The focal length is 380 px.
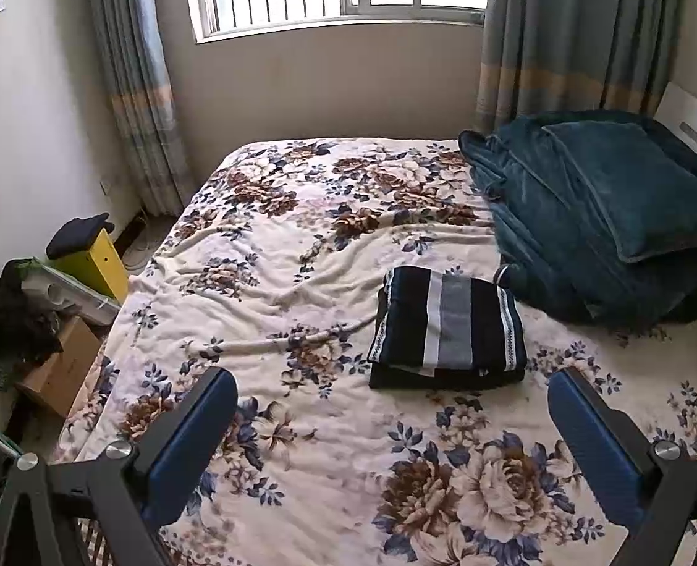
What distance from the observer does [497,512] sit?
54.6 centimetres

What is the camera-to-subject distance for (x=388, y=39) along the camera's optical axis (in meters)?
1.327

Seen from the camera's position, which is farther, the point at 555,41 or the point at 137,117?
the point at 137,117

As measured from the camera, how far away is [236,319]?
841 mm

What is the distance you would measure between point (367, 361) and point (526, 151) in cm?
79.9

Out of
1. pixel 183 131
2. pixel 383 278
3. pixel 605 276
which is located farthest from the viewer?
pixel 183 131

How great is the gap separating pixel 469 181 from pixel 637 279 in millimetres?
662

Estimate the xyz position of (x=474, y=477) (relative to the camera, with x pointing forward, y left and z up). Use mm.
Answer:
(596, -218, -359)

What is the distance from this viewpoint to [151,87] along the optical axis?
1.448m

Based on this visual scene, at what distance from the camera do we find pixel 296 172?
1.282 m

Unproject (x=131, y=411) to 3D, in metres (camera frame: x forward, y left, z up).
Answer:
(0.681, 0.467, -0.278)

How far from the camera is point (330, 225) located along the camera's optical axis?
41.37 inches

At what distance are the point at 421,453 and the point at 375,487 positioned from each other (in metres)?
0.106

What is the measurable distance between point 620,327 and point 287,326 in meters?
0.777

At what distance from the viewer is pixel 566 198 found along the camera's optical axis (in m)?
0.833

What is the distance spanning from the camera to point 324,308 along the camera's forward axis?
0.848 metres

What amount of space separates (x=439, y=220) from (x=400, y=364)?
1.605ft

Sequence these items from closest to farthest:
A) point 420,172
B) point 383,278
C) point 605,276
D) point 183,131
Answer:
point 605,276, point 383,278, point 420,172, point 183,131

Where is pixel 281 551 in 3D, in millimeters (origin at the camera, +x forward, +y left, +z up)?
(496, 121, -435)

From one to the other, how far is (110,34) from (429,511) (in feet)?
6.887

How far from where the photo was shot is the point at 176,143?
1692 millimetres

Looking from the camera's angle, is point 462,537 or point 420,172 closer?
point 462,537

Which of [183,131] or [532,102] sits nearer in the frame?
[532,102]
